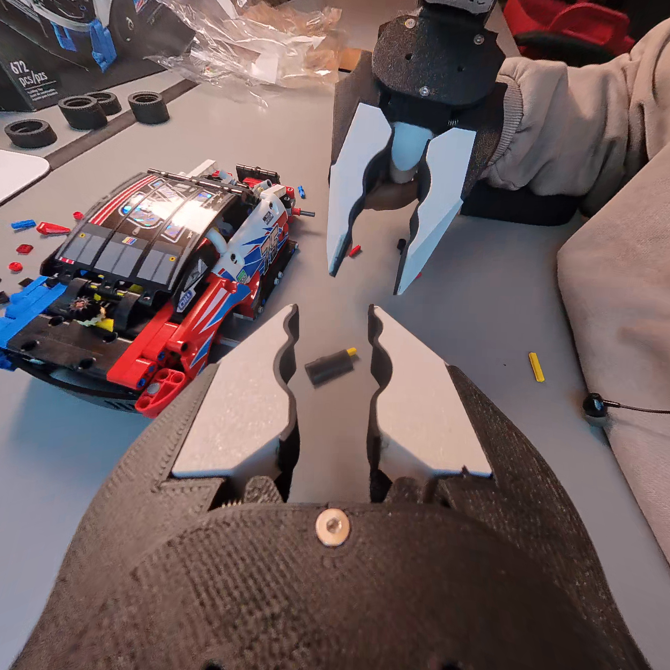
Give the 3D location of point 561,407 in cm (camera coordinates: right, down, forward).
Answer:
(15.8, 5.1, 19.6)

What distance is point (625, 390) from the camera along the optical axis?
0.19 metres

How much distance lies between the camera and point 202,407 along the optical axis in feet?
0.26

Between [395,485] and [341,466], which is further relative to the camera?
[341,466]

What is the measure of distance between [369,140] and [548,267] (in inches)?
8.88

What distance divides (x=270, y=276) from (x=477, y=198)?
0.24 m

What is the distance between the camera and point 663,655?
0.427ft

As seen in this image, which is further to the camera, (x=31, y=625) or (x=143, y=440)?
(x=31, y=625)

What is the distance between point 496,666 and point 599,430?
219mm

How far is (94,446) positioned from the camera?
0.529ft

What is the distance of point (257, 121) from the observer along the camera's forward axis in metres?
0.41

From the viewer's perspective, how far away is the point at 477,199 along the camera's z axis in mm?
302

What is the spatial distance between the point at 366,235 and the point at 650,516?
0.28 m

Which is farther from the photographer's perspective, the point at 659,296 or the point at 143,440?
the point at 659,296

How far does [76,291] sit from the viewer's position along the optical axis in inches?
6.04

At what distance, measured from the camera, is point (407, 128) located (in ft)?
0.59

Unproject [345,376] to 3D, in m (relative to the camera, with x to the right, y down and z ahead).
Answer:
(0.007, 0.029, 0.198)
